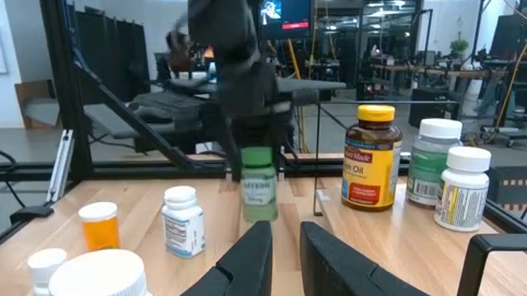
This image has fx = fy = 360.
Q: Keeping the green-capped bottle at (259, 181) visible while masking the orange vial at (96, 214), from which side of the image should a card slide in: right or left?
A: left
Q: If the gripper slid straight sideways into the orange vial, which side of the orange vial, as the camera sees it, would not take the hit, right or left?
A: left
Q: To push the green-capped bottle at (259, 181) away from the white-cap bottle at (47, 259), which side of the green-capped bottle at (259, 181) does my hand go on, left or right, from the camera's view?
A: left
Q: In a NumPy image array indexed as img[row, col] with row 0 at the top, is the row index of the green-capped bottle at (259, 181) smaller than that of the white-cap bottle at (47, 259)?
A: yes
